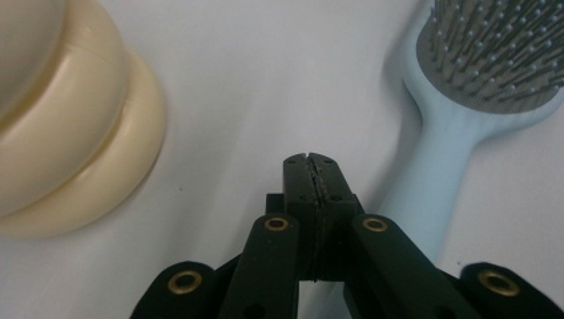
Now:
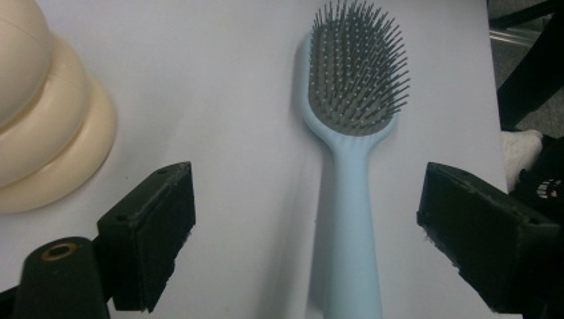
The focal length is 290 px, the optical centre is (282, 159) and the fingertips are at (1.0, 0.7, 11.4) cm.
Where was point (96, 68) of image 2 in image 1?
[143, 44]
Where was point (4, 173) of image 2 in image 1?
[15, 192]
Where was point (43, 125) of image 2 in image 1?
[61, 121]
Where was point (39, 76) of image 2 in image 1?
[44, 43]
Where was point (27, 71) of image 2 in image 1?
[19, 32]
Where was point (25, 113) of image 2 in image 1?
[33, 100]
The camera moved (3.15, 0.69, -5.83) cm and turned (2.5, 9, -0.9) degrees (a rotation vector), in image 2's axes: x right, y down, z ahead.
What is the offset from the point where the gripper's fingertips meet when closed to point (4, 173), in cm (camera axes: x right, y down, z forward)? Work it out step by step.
In image 1: (15, 192)
Lens distortion: small
With the camera's turn undone = (15, 192) rotated by (-2.5, -9, 0.9) degrees = (-87, 207)
Parallax in x = -87 − 4 = -91 px
Pixels from centre = -87 − 282 = -369 px
Depth = (focal length × move right − pixels from centre × move ahead) ÷ parallax = (290 × 3.15 − (-369) × (-5.83)) ÷ (-91) = (913.5 − 2151.27) ÷ (-91) = -1237.77 ÷ (-91) = 13.6 cm
Right of the camera ≈ -13.2 cm
Down from the camera ≈ 0.7 cm
From the fingertips = (right, down, depth) − fingertips = (-13.2, 0.7, 13.6) − (1.0, 0.7, 11.4) = (-14.2, 0.0, 2.2) cm
Between the fingers? no
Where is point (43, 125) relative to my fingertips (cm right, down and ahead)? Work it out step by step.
In image 1: (61, 121)
Lens distortion: small
With the camera's turn undone = (61, 121) rotated by (-2.5, -9, 0.9) degrees = (-19, 125)
Parallax in x = -19 − 43 = -62 px
Pixels from centre = -19 − 282 = -301 px
Depth = (focal length × move right − pixels from centre × move ahead) ÷ parallax = (290 × 3.15 − (-301) × (-5.83)) ÷ (-62) = (913.5 − 1754.83) ÷ (-62) = -841.33 ÷ (-62) = 13.6 cm
Right of the camera ≈ -11.4 cm
Down from the camera ≈ -1.6 cm
From the fingertips = (right, down, depth) − fingertips = (-11.4, -1.6, 13.6) − (1.0, 0.7, 11.4) = (-12.4, -2.3, 2.2) cm
Between the fingers? no
